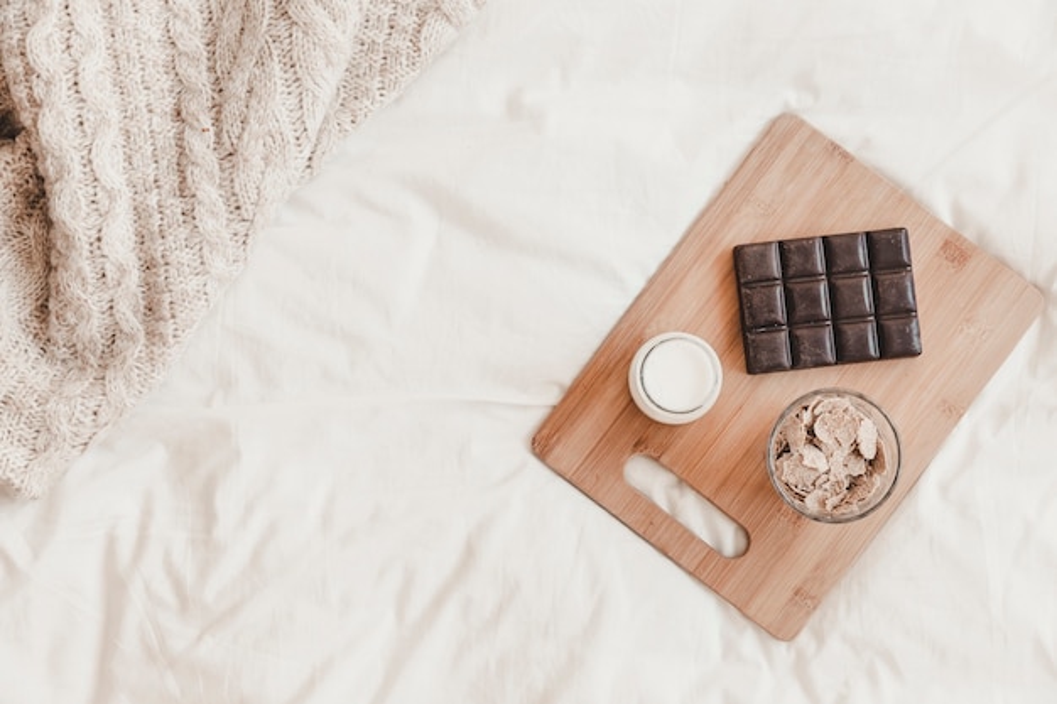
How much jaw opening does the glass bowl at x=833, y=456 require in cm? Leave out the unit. 9.5
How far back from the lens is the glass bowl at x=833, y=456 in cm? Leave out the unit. 113.9
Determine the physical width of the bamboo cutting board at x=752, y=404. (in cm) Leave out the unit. 23.9
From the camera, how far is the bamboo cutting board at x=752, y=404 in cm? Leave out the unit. 116.7
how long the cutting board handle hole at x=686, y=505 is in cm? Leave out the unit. 10.9
